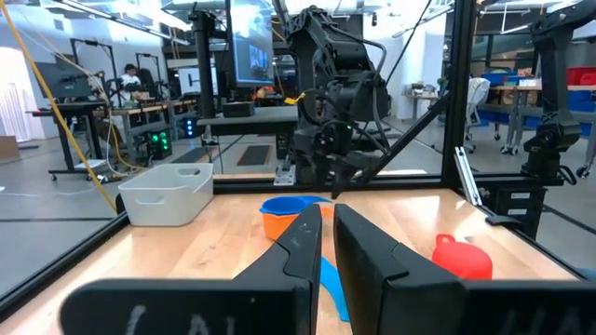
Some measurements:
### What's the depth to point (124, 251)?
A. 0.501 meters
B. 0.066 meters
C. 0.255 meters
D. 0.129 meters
A. 0.501 meters

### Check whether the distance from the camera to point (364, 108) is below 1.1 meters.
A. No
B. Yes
B. Yes

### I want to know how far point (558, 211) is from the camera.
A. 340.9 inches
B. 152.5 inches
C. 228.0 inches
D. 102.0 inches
D. 102.0 inches

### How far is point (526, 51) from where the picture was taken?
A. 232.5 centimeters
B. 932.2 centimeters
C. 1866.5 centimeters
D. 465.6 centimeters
D. 465.6 centimeters

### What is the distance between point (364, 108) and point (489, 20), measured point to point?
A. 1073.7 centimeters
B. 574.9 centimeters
B. 574.9 centimeters

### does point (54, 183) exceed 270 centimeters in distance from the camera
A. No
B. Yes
B. Yes

